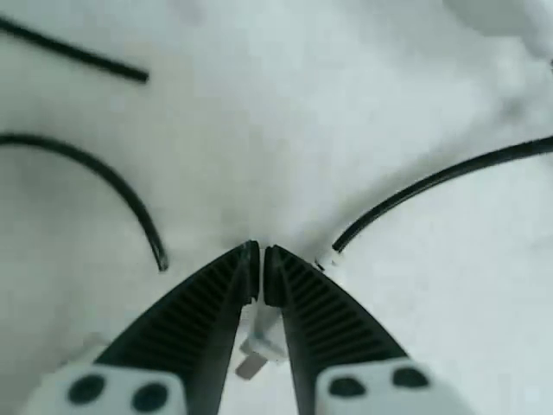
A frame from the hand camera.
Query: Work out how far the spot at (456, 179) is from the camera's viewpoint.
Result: Its depth is about 11.3cm.
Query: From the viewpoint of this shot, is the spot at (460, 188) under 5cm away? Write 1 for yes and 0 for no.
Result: 0
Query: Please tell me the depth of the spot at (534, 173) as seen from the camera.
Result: The depth is 11.2cm.
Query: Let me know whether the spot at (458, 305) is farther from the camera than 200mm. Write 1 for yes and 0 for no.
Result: 0
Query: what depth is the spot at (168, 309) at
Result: 9.8cm, roughly.
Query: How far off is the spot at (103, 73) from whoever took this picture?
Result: Close to 10.3cm.
